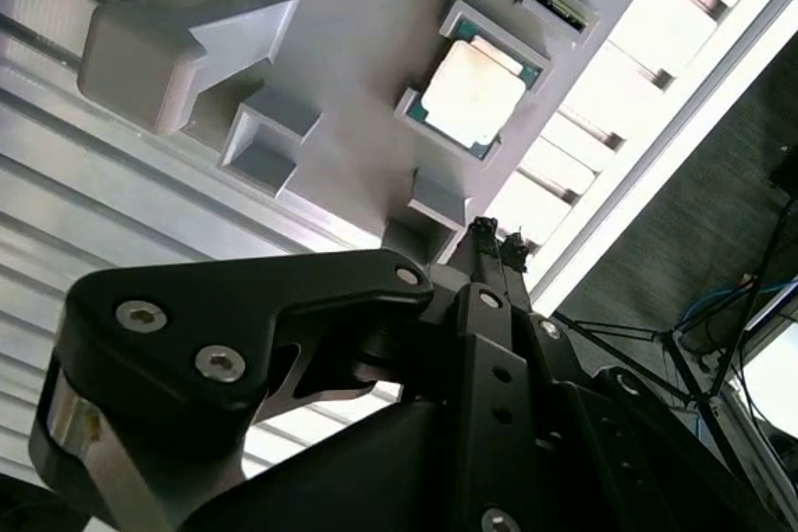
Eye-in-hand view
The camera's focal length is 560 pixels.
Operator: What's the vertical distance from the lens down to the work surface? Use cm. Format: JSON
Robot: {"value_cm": 31.4}
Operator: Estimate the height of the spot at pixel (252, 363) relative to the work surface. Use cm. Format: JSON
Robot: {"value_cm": 25.5}
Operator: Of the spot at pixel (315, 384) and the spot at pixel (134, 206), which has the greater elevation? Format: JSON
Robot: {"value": "spot at pixel (315, 384)"}
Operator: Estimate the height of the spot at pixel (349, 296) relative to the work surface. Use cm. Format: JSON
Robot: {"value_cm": 23.0}
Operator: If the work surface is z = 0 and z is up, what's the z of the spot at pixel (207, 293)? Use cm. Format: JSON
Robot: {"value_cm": 24.3}
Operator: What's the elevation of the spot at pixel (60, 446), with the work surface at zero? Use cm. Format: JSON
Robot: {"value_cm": 25.8}
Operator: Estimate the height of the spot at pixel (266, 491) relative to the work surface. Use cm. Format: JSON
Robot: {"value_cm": 27.3}
